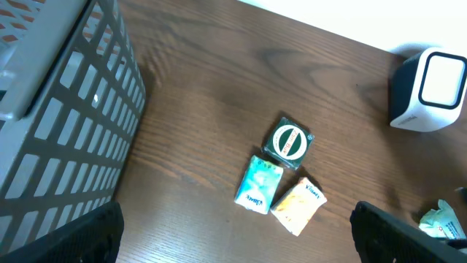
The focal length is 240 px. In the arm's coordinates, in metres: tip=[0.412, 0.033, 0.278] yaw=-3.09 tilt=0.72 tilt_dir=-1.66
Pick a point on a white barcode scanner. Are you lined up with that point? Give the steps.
White barcode scanner: pixel (427, 91)
Where the gripper would land if lowered vertically: (211, 199)
Gap right in the picture ≈ 0.333 m
Gap up in the picture ≈ 0.167 m
Picture right, in the arm's axes = (cos(yaw), sin(yaw)) = (cos(-3.09), sin(-3.09)) = (-0.999, -0.052)
Picture up, in the arm's axes = (-sin(yaw), cos(yaw)) = (0.052, -0.999)
Move = gap right × picture right + gap up × picture up = 0.333 × (-0.999, -0.052) + 0.167 × (0.052, -0.999) = (-0.324, -0.184) m
New position = tip + move = (0.412, 0.033) + (-0.324, -0.184) = (0.088, -0.151) m
Distance to move = √((-0.324)² + (-0.184)²) = 0.373 m
Lined up (within 0.02 m)? 0.373 ≥ 0.02, so no
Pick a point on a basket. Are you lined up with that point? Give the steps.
Basket: pixel (74, 90)
Where the gripper would land if lowered vertically: (211, 199)
Gap right in the picture ≈ -0.105 m
Gap up in the picture ≈ 0.078 m
Picture right, in the arm's axes = (cos(yaw), sin(yaw)) = (cos(-3.09), sin(-3.09)) = (-0.999, -0.052)
Picture up, in the arm's axes = (-sin(yaw), cos(yaw)) = (0.052, -0.999)
Move = gap right × picture right + gap up × picture up = -0.105 × (-0.999, -0.052) + 0.078 × (0.052, -0.999) = (0.109, -0.072) m
New position = tip + move = (0.412, 0.033) + (0.109, -0.072) = (0.521, -0.039) m
Distance to move = √(0.109² + (-0.072)²) = 0.131 m
Lined up (within 0.02 m)? 0.131 ≥ 0.02, so no
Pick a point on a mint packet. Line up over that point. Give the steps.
Mint packet: pixel (263, 174)
Where the gripper would land if lowered vertically: (211, 199)
Gap right in the picture ≈ 0.076 m
Gap up in the picture ≈ 0.038 m
Picture right, in the arm's axes = (cos(yaw), sin(yaw)) = (cos(-3.09), sin(-3.09)) = (-0.999, -0.052)
Picture up, in the arm's axes = (-sin(yaw), cos(yaw)) = (0.052, -0.999)
Move = gap right × picture right + gap up × picture up = 0.076 × (-0.999, -0.052) + 0.038 × (0.052, -0.999) = (-0.074, -0.042) m
New position = tip + move = (0.412, 0.033) + (-0.074, -0.042) = (0.338, -0.009) m
Distance to move = √((-0.074)² + (-0.042)²) = 0.085 m
Lined up already (within 0.02 m)? 0.085 ≥ 0.02, so no
